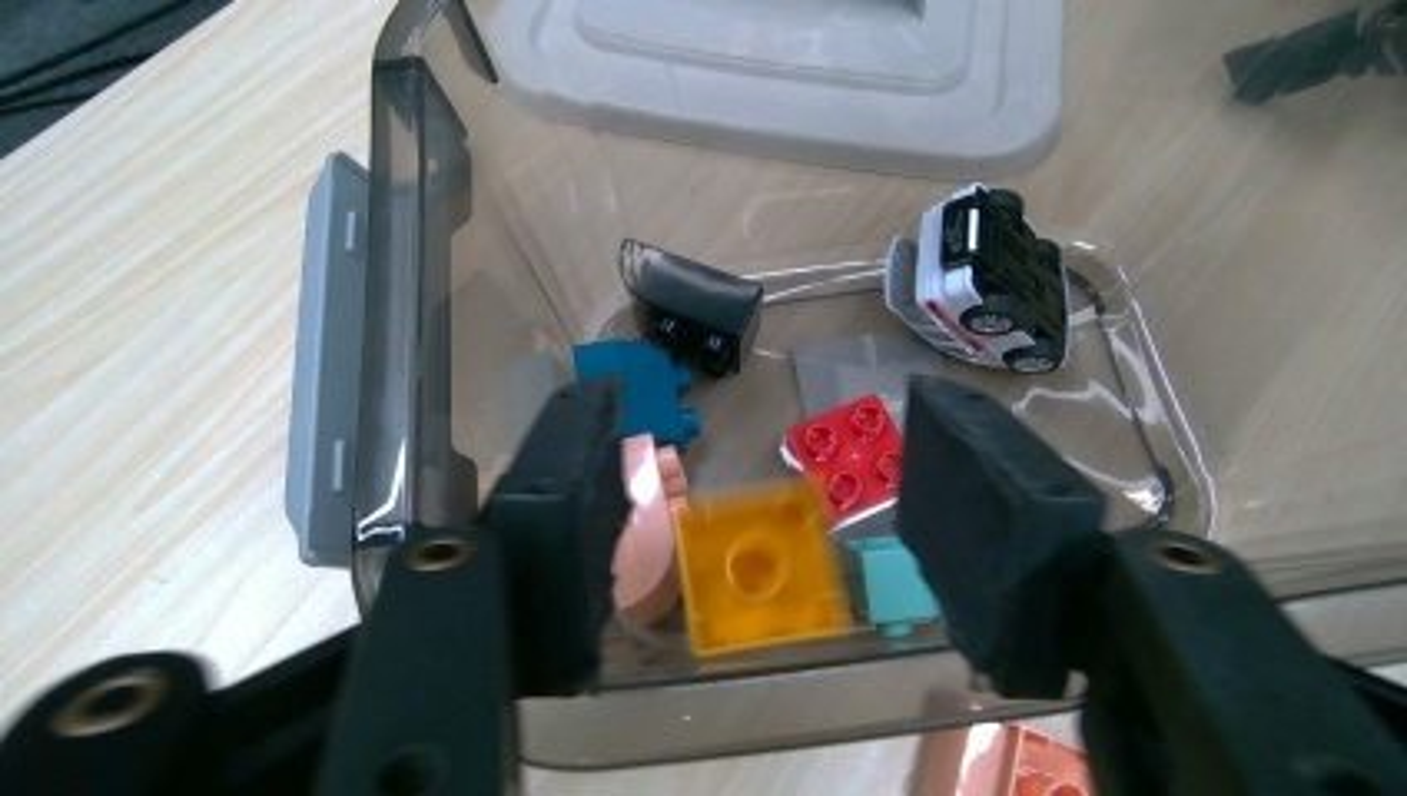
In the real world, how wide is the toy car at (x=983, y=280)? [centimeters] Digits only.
6.2
